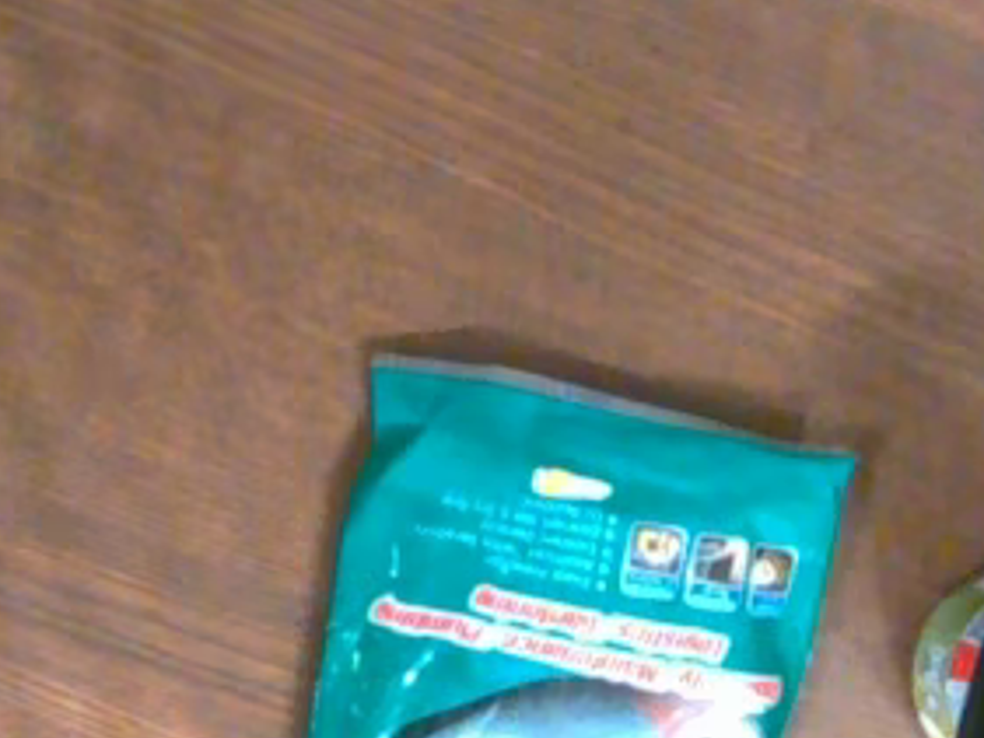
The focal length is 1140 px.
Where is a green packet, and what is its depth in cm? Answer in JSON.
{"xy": [590, 536], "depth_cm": 31.2}
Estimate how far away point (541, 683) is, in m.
0.311
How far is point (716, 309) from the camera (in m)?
0.344
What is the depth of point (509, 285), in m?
0.342
